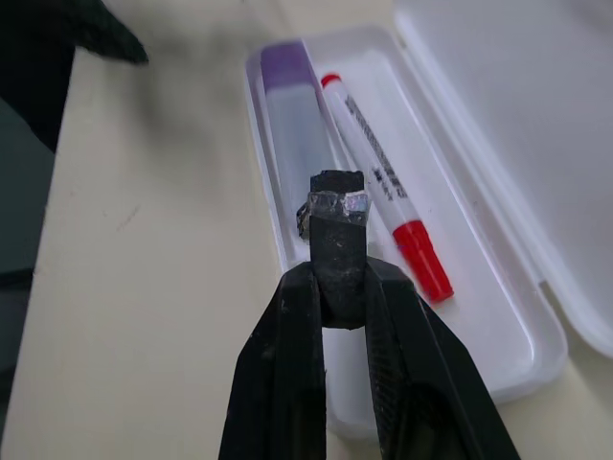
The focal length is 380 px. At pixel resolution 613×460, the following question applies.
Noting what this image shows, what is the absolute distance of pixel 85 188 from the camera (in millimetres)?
196

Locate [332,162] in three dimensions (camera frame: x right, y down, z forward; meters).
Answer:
(0.015, -0.032, 0.181)

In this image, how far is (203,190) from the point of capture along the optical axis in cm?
18.6

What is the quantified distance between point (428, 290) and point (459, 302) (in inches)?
0.58

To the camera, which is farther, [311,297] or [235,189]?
[235,189]

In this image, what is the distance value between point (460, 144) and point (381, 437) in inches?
6.00

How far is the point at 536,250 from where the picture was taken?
0.158m

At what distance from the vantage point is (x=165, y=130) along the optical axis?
0.208 meters

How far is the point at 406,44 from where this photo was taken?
206mm

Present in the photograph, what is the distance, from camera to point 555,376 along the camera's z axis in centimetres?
13.7

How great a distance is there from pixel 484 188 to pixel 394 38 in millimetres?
106

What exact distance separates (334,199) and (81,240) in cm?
14.3

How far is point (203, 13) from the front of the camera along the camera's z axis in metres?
0.257

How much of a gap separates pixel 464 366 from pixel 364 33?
21.9 centimetres

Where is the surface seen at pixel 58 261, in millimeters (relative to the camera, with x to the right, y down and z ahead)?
(-115, 15, 177)

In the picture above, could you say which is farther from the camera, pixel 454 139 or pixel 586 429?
pixel 454 139

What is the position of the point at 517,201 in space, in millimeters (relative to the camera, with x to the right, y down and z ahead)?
(97, -13, 170)

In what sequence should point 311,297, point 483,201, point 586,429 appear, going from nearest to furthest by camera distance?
1. point 311,297
2. point 586,429
3. point 483,201

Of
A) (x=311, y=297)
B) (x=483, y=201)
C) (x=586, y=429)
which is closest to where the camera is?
(x=311, y=297)

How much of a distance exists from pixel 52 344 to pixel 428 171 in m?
0.185

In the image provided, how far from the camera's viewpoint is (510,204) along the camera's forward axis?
0.555 feet

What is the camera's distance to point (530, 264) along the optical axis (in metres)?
0.156

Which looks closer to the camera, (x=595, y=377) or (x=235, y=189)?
(x=595, y=377)
